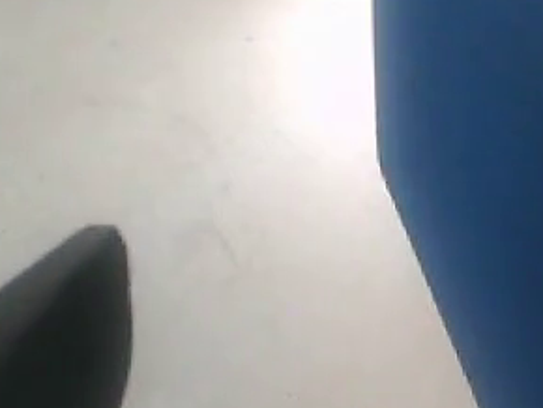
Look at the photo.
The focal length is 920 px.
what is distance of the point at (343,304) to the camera 35.9 cm or so.
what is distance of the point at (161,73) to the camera 34.1 cm or so.
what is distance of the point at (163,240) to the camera 31.3 cm or so.
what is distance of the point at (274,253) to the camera 34.4 cm or so.
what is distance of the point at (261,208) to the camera 34.9 cm or so.
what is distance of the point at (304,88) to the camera 39.3 cm or so.
